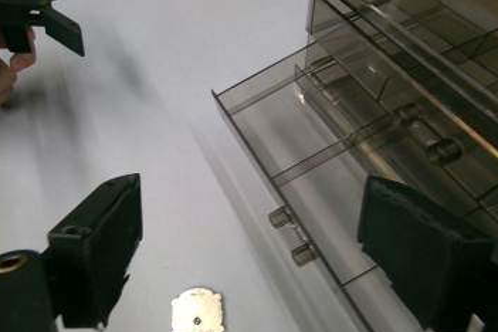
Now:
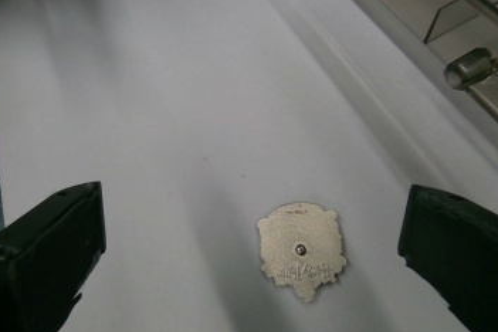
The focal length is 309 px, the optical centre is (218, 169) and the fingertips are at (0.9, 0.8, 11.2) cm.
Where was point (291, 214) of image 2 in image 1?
[193, 296]
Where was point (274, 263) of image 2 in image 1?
[180, 330]
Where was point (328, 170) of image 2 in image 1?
[219, 265]
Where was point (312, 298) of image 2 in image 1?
out of view
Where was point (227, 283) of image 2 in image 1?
out of view
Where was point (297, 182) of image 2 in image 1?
[200, 272]
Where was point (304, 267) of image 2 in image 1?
out of view
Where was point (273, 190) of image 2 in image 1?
[183, 278]
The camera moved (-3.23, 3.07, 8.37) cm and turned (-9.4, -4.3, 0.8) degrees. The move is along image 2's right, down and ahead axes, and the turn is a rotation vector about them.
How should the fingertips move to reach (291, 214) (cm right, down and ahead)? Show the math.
Same point in image 1: (193, 296)
Lens distortion: small
Without the rotation = (193, 296) rotated by (9.4, 4.3, -0.8) degrees = (218, 240)
Parallax in x = 218 − 291 = -73 px
Pixels from centre = 218 − 218 = 0 px
Depth = (focal length × move right − pixels from centre × move ahead) / parallax = (309 × (-3.23) − 0 × 8.37) / (-73) = (-998.07 − 0) / (-73) = -998.07 / (-73) = 13.7 cm
Right of the camera = (x − centre x) × depth / focal length = (291 − 218) × 13.7 / 309 = 3.2 cm
Down from the camera = (y − centre y) × depth / focal length = (214 − 169) × 13.7 / 309 = 2.0 cm
Offset = (right, down, depth) − fingertips = (3.2, 2.0, 13.7) − (0.9, 0.8, 11.2) = (2.3, 1.2, 2.5) cm
Between the fingers? no
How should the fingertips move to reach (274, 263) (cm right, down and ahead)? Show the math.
Same point in image 1: (180, 330)
Lens distortion: small
Without the rotation = (180, 330) rotated by (9.4, 4.3, -0.8) degrees = (207, 270)
Parallax in x = 207 − 274 = -67 px
Pixels from centre = 207 − 218 = -11 px
Depth = (focal length × move right − pixels from centre × move ahead) / parallax = (309 × (-3.23) − (-11) × 8.37) / (-67) = (-998.07 − (-92.07)) / (-67) = -906 / (-67) = 13.5 cm
Right of the camera = (x − centre x) × depth / focal length = (274 − 218) × 13.5 / 309 = 2.4 cm
Down from the camera = (y − centre y) × depth / focal length = (263 − 169) × 13.5 / 309 = 4.1 cm
Offset = (right, down, depth) − fingertips = (2.4, 4.1, 13.5) − (0.9, 0.8, 11.2) = (1.5, 3.3, 2.3) cm
Between the fingers? no
